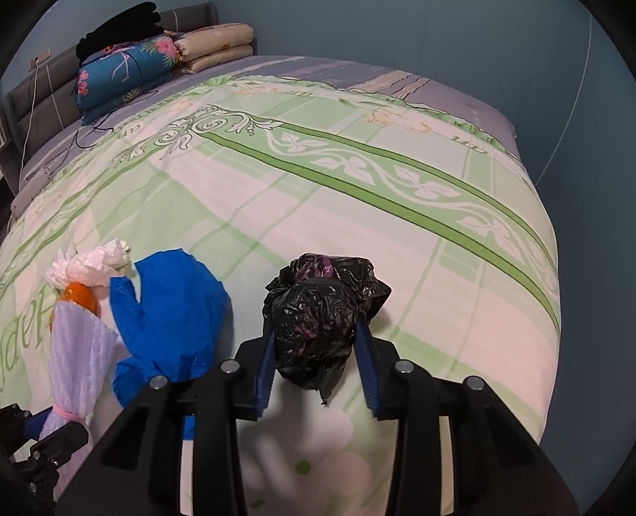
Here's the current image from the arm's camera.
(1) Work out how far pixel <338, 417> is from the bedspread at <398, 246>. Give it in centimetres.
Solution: 13.0
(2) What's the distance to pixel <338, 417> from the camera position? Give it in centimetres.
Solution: 11.5
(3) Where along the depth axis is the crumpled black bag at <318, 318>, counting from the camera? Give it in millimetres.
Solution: 108
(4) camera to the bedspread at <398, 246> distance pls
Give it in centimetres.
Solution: 18.4
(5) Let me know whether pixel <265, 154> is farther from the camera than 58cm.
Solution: No.
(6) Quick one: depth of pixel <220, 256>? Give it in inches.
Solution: 7.5
